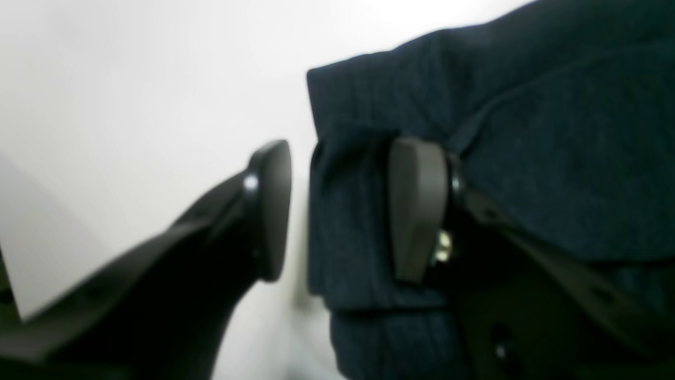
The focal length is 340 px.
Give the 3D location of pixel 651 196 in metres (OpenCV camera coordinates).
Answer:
(0.105, 0.002, 0.108)

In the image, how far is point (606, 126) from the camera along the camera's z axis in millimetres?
110

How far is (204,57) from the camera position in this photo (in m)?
0.15

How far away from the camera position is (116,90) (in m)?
0.17

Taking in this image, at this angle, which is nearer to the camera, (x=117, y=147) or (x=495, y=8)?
(x=495, y=8)

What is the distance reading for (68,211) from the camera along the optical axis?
0.611 ft

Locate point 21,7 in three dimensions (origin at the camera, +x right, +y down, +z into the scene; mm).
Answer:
(-165, -95, 176)

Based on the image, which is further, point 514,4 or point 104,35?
point 104,35

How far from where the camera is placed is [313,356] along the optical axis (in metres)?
0.15

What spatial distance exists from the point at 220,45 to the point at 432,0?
88 mm

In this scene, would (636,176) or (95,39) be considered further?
(95,39)

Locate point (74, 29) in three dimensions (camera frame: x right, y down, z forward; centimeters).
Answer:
(-13.0, -7.9, 16.7)

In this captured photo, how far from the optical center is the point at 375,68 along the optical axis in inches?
4.79

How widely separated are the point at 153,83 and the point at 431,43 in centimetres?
12.5

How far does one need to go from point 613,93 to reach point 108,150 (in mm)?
217

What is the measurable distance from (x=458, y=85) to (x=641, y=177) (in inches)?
2.69

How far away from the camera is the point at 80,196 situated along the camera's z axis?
0.18 metres

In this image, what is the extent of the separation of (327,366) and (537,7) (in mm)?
163

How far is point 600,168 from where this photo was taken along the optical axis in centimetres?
11.1

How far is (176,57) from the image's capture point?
0.15 meters

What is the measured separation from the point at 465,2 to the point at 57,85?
199mm
